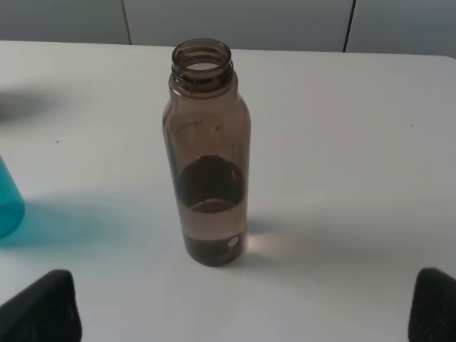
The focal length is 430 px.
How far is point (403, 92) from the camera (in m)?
0.59
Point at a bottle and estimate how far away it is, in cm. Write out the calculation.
Location: (208, 164)
Edges: (167, 152), (249, 152)
Span in the image = 249 - 167 = 82 px
True span: about 6.0 cm
Distance = focal length * true span / span in the image = 430 * 6.0 / 82 = 31.5 cm
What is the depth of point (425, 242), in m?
0.44
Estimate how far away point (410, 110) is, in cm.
56.7
